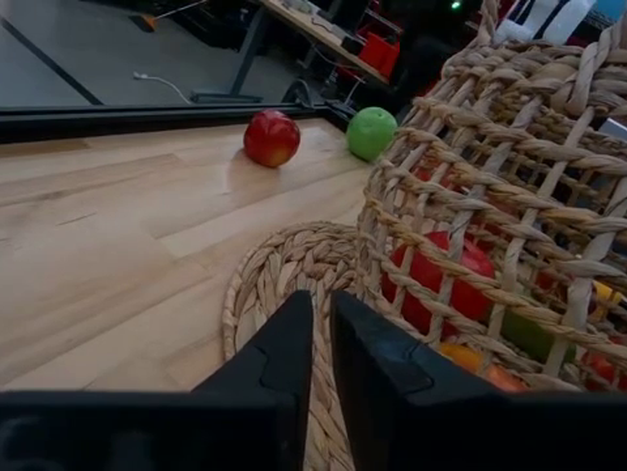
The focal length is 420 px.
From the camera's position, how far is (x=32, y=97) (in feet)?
6.848

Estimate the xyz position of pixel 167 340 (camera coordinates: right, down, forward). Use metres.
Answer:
(-0.086, 0.062, 0.244)

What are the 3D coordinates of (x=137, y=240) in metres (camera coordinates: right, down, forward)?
(-0.127, 0.003, 0.297)

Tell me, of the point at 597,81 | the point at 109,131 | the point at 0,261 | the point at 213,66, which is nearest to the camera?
the point at 597,81

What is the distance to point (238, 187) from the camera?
0.427m

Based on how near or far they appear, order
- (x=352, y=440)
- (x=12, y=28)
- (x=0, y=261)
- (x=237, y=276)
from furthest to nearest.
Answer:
(x=12, y=28) → (x=237, y=276) → (x=0, y=261) → (x=352, y=440)

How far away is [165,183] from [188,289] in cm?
12.8

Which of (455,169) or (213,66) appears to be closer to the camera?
(455,169)

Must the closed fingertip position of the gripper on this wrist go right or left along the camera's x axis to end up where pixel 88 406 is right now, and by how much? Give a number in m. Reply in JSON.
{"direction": "left", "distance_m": 0.022}

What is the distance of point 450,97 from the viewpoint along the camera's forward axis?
235 millimetres

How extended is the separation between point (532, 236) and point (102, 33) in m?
3.881

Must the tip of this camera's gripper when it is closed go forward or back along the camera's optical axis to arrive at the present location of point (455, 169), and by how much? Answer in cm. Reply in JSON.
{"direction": "forward", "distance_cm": 9.2}

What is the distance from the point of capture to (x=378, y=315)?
90 millimetres

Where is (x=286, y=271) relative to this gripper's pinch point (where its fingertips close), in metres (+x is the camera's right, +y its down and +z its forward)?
(-0.026, 0.009, 0.232)

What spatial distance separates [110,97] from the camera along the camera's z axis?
97.91 inches

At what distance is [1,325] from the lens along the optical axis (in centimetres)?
20.1

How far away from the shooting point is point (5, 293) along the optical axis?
21.4 centimetres

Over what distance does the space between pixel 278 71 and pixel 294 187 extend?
3.779 m

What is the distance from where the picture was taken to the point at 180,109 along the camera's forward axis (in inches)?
18.93

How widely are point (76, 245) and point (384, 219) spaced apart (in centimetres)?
19.6

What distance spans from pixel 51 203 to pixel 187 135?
20.7 cm

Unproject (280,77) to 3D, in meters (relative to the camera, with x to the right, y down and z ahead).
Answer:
(-0.311, -1.444, 3.875)

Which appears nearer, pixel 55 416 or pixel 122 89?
pixel 55 416

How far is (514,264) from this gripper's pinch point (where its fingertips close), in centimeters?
9.4

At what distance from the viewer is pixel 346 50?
2.427 meters

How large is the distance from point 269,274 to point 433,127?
0.167 meters

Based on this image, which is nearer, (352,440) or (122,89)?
(352,440)
